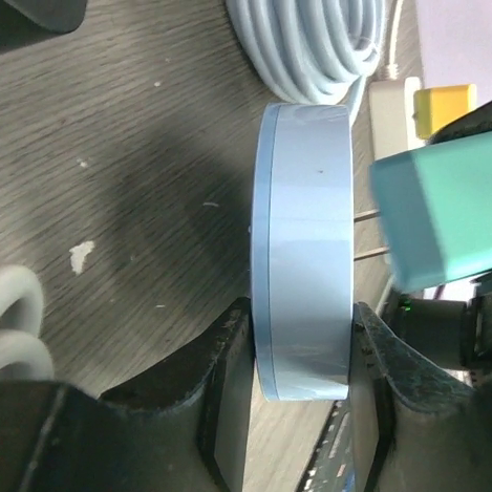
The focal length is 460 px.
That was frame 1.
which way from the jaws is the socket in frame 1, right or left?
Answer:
Right.
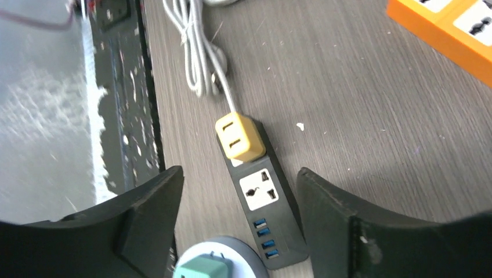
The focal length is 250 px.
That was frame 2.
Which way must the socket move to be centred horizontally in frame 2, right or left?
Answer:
Left.
